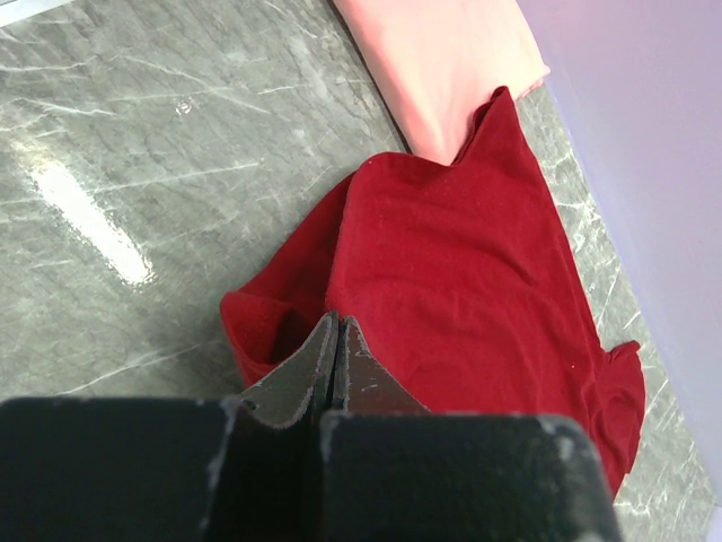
Q1. Which object has the greater depth, pixel <405, 398> or pixel <654, 128>?
A1. pixel <654, 128>

Q2. Which has the lower depth value, pixel <610, 241> or pixel <408, 68>?
A2. pixel <408, 68>

Q3. How do pixel <225, 41> and pixel <670, 455> compare, which is closer to the camera?
A3. pixel <225, 41>

Q4. Distance, pixel <610, 241> to pixel <670, 455>? Give it in centimeters. No need to be exact.
A4. 39 centimetres

Q5. If I'm looking through this camera, how far away is pixel <107, 438>? Give it in centimeters. No need to be exact.
A5. 3 centimetres

Q6. I'd like to know the distance between pixel <654, 128> and pixel <107, 438>. Give it in centimeters. No need to be exact.
A6. 62 centimetres

